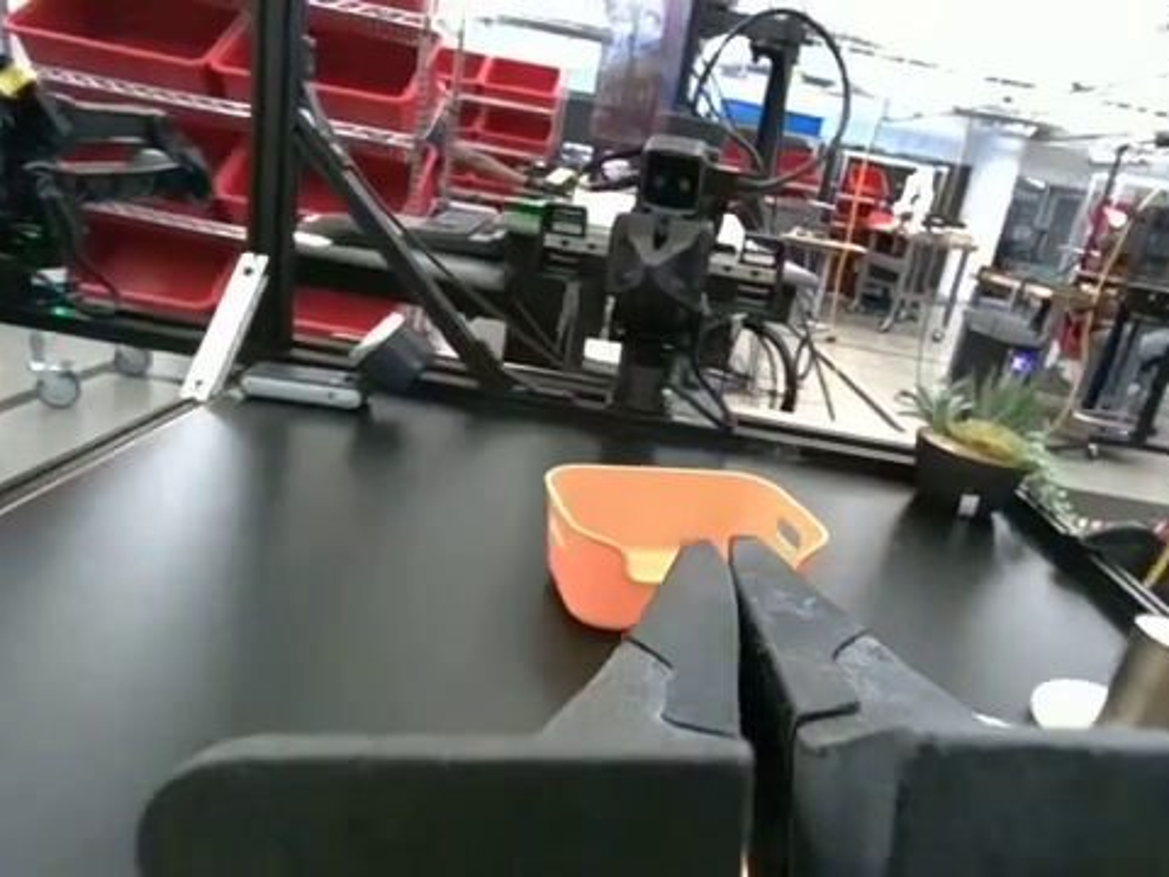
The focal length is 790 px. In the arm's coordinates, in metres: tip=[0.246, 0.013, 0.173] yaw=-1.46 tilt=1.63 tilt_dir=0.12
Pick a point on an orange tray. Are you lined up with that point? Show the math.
Orange tray: pixel (629, 512)
Spot straight below the gripper: below the picture
Gap right in the picture ≈ 0.019 m
Gap up in the picture ≈ 0.382 m
Picture right, in the arm's axes = (cos(yaw), sin(yaw)) = (cos(-1.46), sin(-1.46)) = (0.111, -0.994)
Picture up, in the arm's axes = (-sin(yaw), cos(yaw)) = (0.994, 0.111)
Move = gap right * picture right + gap up * picture up = 0.019 * (0.111, -0.994) + 0.382 * (0.994, 0.111) = (0.382, 0.024) m
Goal = tip + move = (0.246, 0.013) + (0.382, 0.024) = (0.628, 0.037) m
Distance to move = sqrt(0.382^2 + 0.024^2) = 0.383 m
Lined up (within 0.02 m)? 0.383 >= 0.02, so no
